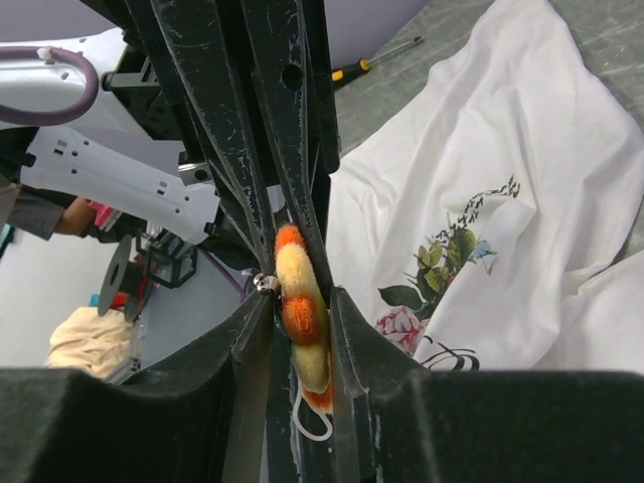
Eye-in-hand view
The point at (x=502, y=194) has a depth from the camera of 41.7 cm.
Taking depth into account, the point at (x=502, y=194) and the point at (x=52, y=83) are 38.6 cm apart.
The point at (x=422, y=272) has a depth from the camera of 45.1 cm.
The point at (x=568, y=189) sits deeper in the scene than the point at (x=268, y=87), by 21.0 cm.
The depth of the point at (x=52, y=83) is 30.4 cm.
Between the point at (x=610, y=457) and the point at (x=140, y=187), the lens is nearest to the point at (x=610, y=457).
